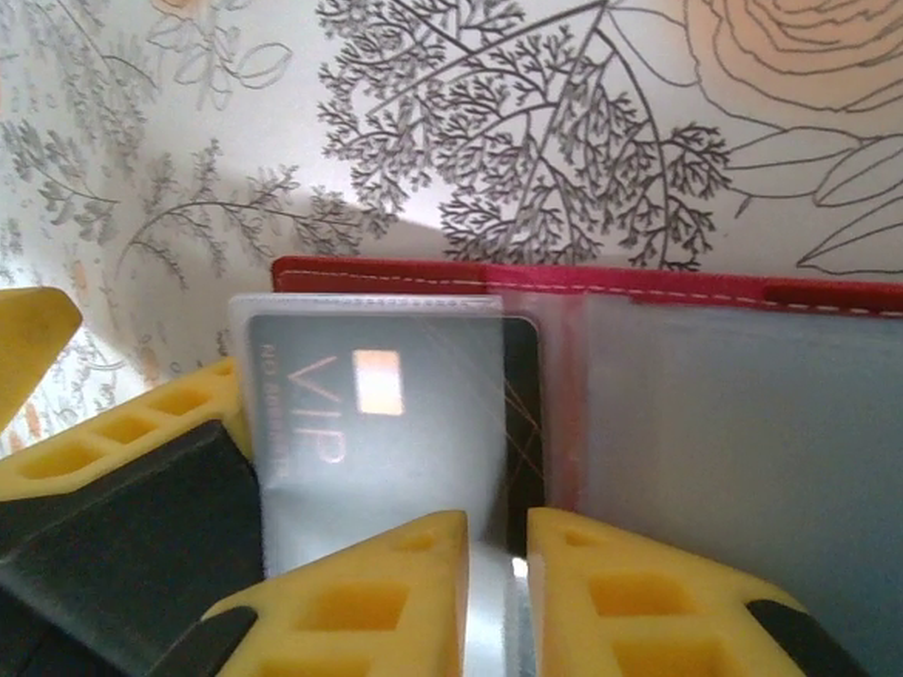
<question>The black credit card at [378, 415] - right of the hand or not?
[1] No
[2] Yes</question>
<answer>1</answer>
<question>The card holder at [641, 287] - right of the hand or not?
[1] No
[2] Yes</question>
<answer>2</answer>
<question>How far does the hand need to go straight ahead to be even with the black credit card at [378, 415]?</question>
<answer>0.015 meters</answer>
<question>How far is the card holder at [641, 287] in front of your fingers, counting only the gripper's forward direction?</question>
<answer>0.006 meters</answer>
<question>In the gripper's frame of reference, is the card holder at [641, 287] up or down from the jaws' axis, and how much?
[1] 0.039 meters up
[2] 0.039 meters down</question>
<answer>1</answer>
